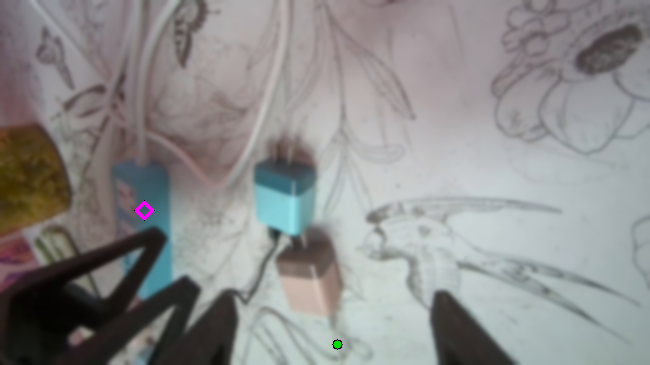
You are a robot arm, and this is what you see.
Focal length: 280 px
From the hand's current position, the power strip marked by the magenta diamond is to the left.
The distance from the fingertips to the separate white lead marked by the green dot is 18.2 centimetres.
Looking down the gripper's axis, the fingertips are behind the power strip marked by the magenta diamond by 17.1 centimetres.
